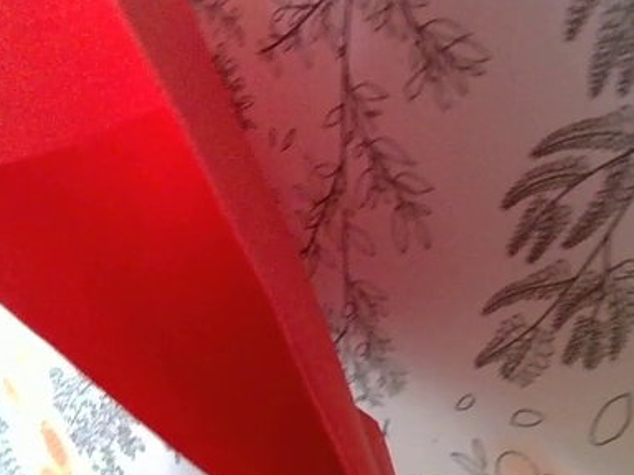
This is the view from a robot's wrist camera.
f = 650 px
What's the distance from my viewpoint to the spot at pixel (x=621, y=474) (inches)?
Maybe 3.6 inches.
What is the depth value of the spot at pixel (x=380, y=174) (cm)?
The spot at pixel (x=380, y=174) sits about 11.0 centimetres away.
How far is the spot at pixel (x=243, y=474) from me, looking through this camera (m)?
That's 0.065 metres.
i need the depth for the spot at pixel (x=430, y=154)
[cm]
Its depth is about 10.2 centimetres.
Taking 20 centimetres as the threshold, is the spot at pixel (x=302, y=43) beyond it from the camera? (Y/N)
N.
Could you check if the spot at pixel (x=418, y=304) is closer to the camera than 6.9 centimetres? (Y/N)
N.
